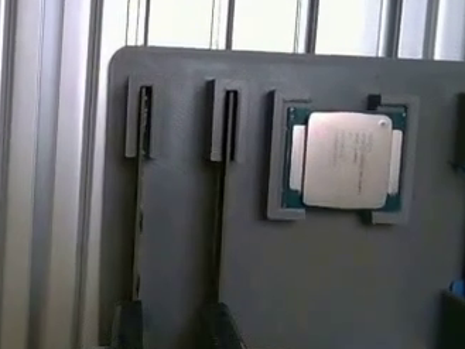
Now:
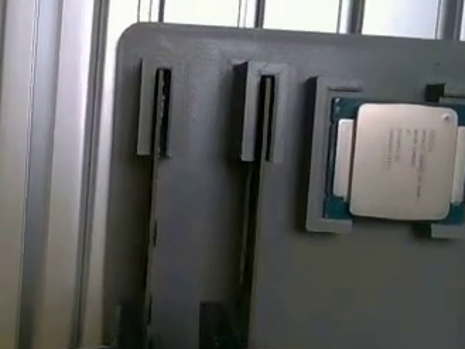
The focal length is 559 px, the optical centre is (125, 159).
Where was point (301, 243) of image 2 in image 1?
[264, 230]
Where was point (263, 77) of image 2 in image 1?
[227, 91]
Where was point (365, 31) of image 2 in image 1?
[317, 50]
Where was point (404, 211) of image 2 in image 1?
[348, 201]
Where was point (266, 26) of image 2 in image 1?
[233, 46]
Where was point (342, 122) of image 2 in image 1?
[296, 127]
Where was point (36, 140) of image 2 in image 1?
[41, 145]
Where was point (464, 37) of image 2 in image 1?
[400, 53]
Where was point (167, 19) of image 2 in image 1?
[150, 42]
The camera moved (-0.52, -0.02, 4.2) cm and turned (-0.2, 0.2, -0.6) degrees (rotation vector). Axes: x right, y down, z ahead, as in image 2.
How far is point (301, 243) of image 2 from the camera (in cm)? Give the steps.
In image 1: (264, 230)
Lens distortion: small
With the camera's turn undone = (264, 230) rotated by (0.2, -0.2, 0.6) degrees = (261, 229)
Disparity in x = 261 - 301 = -40 px
Pixels from centre = 261 - 125 = 136 px
Depth = (focal length * move right - pixels from centre * move ahead) / disparity = (559 * (-0.52) - 136 * 4.2) / (-40) = (-290.68 - 571.2) / (-40) = -861.88 / (-40) = 21.5 cm
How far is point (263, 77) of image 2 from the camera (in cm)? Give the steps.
In image 1: (227, 91)
Lens distortion: small
With the camera's turn undone = (227, 91) rotated by (0.2, -0.2, 0.6) degrees = (226, 90)
Disparity in x = 226 - 263 = -37 px
Pixels from centre = 226 - 125 = 101 px
Depth = (focal length * move right - pixels from centre * move ahead) / disparity = (559 * (-0.52) - 101 * 4.2) / (-37) = (-290.68 - 424.2) / (-37) = -714.88 / (-37) = 19.3 cm
